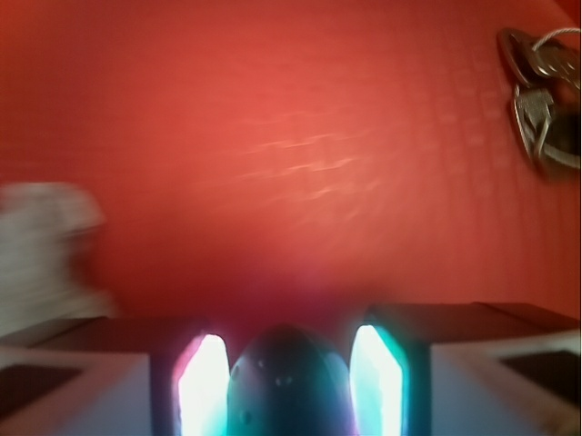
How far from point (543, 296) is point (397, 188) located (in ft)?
0.223

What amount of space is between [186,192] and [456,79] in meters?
0.098

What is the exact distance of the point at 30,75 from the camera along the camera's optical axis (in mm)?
96

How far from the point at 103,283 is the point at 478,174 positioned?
13.1 cm

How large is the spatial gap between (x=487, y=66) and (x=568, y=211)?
6.0 centimetres

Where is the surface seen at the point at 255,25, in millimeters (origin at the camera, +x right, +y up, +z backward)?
(-7, 65, -95)

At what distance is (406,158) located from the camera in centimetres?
9.8

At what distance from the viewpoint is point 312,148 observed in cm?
9.8

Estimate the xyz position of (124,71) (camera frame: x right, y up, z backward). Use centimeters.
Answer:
(-5.1, 5.0, -9.6)

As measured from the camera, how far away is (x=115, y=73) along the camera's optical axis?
96 millimetres

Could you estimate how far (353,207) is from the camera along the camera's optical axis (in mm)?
99

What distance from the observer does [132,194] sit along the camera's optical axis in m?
0.098

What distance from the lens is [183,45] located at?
0.096 meters

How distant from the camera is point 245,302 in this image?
99 millimetres

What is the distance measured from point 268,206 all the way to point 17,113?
0.309 feet

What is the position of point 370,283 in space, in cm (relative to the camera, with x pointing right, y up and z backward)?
(3.1, -2.1, -10.0)

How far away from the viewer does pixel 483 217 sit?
0.325 feet

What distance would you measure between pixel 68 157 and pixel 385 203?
10.7 centimetres
